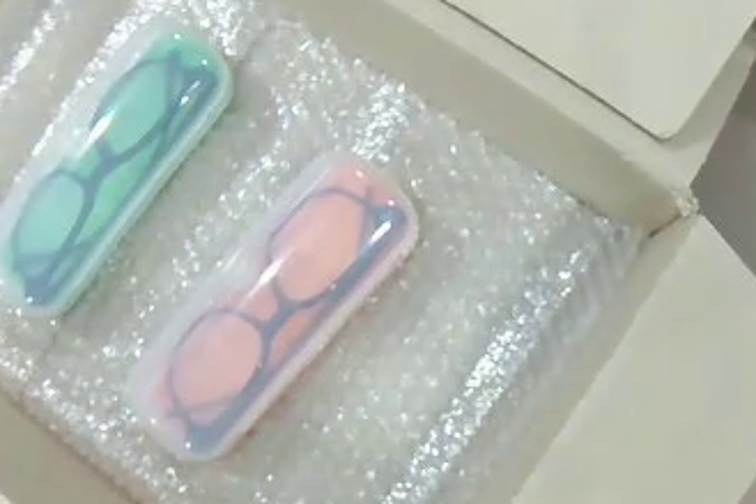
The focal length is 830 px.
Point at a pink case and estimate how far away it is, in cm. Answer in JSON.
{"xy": [281, 307], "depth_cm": 40.2}
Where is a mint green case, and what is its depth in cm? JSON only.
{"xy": [109, 169], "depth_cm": 38.0}
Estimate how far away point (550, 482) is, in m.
0.29
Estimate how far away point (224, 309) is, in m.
0.40
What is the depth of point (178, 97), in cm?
38.1
